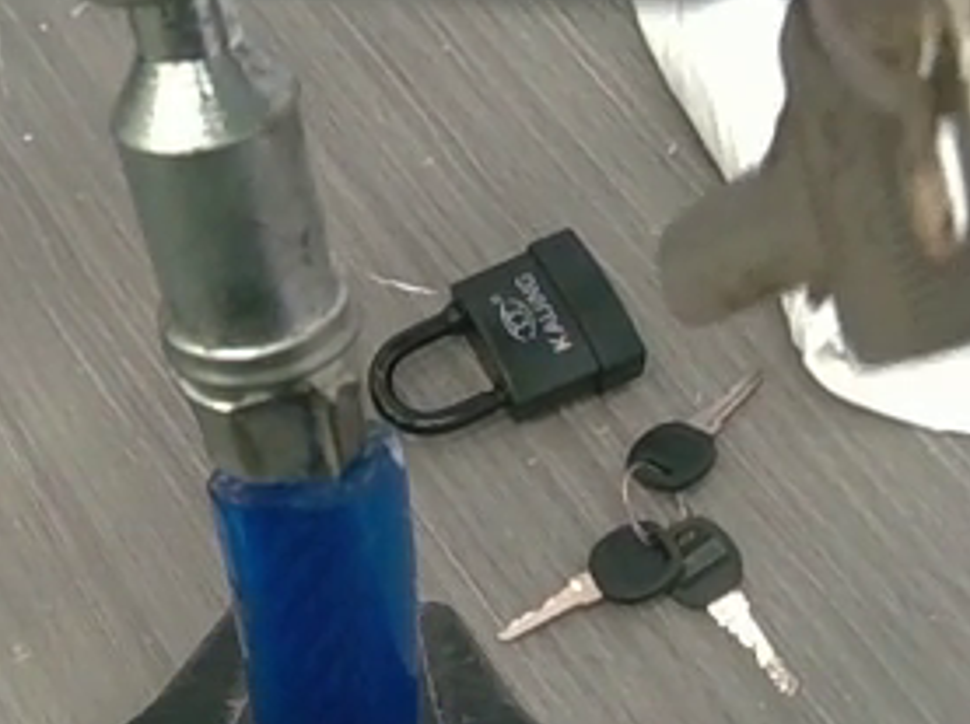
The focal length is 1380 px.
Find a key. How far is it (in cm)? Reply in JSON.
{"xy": [712, 571], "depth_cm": 44.2}
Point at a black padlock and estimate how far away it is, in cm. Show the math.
Location: (541, 316)
Edge pixels: (463, 282), (530, 416)
Apparent size = √((530 - 463)² + (416 - 282)²) = 150 px
Physical size ≈ 5.2 cm
Depth = focal length × physical size / apparent size = 1380 × 5.2 / 150 = 47.8 cm
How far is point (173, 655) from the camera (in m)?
0.444
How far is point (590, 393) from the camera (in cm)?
47.1
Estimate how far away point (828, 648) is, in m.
0.438
